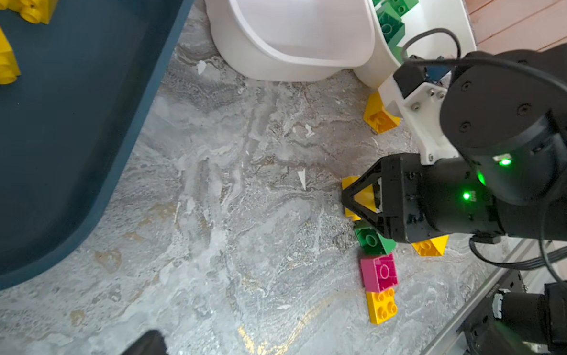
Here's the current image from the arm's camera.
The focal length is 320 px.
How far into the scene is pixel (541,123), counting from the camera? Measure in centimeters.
13.1 cm.

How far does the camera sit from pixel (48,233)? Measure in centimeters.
20.9 cm.

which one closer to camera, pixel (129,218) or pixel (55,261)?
Pixel (55,261).

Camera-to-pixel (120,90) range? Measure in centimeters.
24.3 cm.

